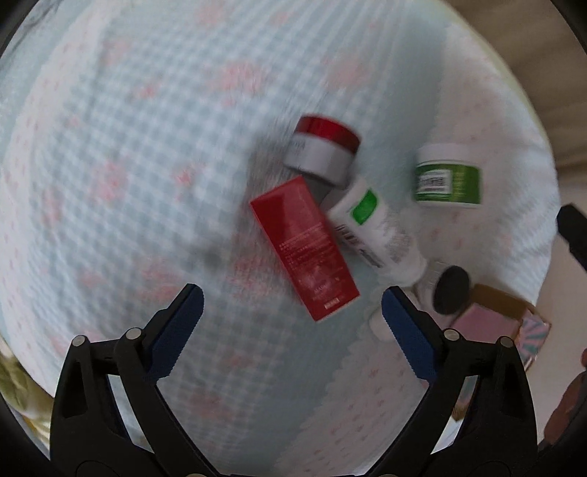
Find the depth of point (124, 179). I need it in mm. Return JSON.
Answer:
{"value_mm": 190}
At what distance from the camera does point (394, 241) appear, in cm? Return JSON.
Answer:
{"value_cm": 17.3}
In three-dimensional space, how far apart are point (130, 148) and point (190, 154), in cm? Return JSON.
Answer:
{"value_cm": 7.6}
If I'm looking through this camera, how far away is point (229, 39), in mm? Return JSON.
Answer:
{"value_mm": 186}
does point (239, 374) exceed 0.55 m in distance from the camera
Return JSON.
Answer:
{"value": false}
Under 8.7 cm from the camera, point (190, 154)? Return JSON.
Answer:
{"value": false}
